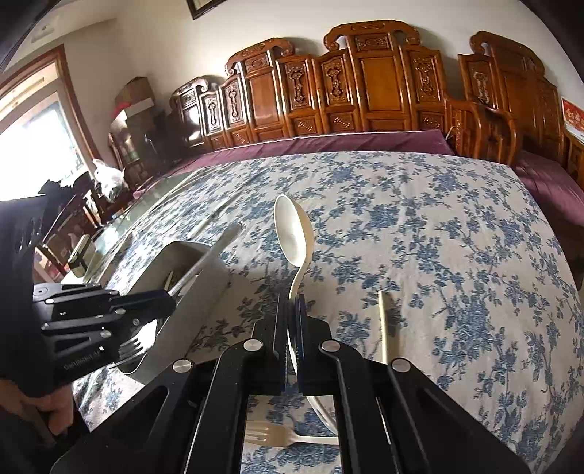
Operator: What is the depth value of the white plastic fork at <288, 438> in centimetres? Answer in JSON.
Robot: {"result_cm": 14.6}
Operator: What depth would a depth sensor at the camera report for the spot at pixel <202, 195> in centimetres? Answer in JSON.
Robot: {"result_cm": 58.9}
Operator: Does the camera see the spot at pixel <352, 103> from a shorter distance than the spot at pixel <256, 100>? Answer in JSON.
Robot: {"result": true}
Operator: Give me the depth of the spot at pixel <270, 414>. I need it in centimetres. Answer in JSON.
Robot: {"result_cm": 16.8}
